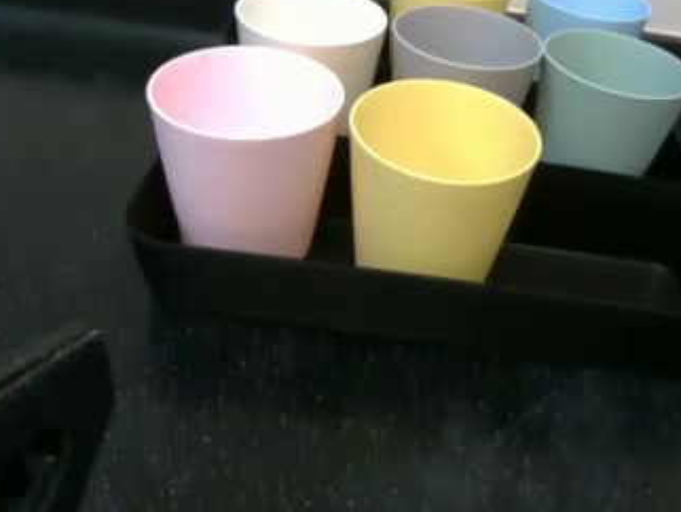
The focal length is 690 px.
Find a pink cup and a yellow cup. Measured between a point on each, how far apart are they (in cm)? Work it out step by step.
Pink cup: pixel (242, 100), depth ~ 31.1 cm
Yellow cup: pixel (445, 153), depth ~ 32.3 cm
Gap across the image ~ 9.6 cm
Depth gap = 32.3 - 31.1 = 1.2 cm
Total distance = sqrt(gap across the image**2 + depth gap**2) = sqrt(9.6**2 + 1.2**2) = 9.7 cm
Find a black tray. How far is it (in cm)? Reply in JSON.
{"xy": [622, 286], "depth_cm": 34.6}
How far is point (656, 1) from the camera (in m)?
0.506
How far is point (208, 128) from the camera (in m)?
0.306
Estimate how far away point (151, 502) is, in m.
0.224
